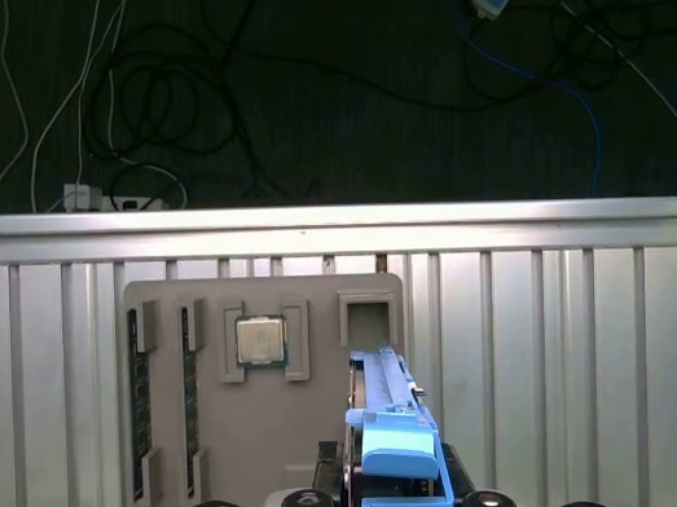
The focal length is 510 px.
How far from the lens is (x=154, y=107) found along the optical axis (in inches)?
49.65

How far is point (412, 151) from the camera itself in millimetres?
1247

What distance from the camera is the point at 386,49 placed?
1.250 m

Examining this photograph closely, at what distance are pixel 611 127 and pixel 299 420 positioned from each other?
3.915 ft

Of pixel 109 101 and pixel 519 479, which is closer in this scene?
pixel 519 479

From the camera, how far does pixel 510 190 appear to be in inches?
48.97

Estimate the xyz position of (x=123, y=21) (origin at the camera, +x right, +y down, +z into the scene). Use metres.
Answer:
(-0.523, -0.566, 1.270)

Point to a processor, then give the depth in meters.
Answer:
[260, 339], 0.370 meters

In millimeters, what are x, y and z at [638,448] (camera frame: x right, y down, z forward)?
(235, 152, 384)

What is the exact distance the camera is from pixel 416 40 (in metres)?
1.249

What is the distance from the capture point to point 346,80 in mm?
1251

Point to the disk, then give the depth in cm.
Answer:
[388, 437], 12.6 cm

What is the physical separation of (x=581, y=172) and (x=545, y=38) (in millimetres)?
341

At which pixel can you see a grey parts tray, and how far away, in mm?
[332,326], 379 mm

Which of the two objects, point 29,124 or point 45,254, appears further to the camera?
point 29,124

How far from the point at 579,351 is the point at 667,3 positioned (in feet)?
4.135

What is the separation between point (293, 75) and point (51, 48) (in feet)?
1.955

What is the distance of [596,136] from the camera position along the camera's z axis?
4.067 feet

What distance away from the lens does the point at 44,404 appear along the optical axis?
1.287ft
